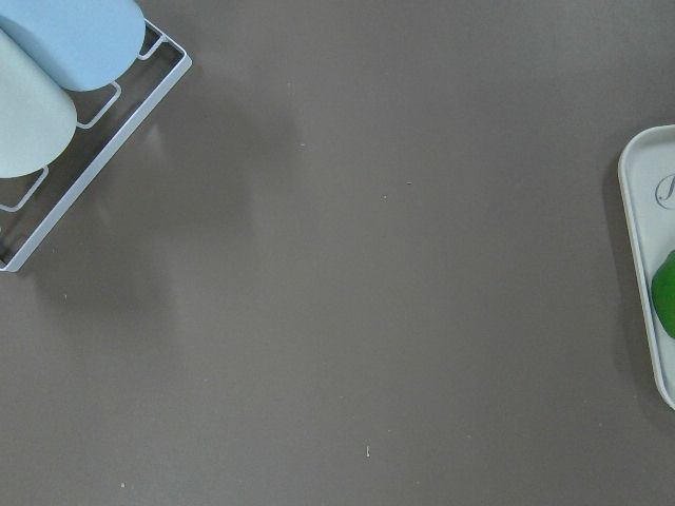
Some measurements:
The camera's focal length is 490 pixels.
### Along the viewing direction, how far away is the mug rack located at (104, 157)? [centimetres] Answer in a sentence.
Seen from the camera, the mug rack located at (104, 157) lies at a depth of 39 centimetres.

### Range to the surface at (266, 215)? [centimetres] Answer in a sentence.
The camera sees the surface at (266, 215) at a depth of 39 centimetres.

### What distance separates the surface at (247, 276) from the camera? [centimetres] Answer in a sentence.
The surface at (247, 276) is at a depth of 38 centimetres.

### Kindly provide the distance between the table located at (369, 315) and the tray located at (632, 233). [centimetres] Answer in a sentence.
The distance from the table located at (369, 315) to the tray located at (632, 233) is 20 centimetres.

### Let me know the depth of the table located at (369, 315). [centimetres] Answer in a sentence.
Relative to the camera, the table located at (369, 315) sits at a depth of 38 centimetres.

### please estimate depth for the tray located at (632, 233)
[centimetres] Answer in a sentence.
In camera coordinates, the tray located at (632, 233) has a depth of 36 centimetres.

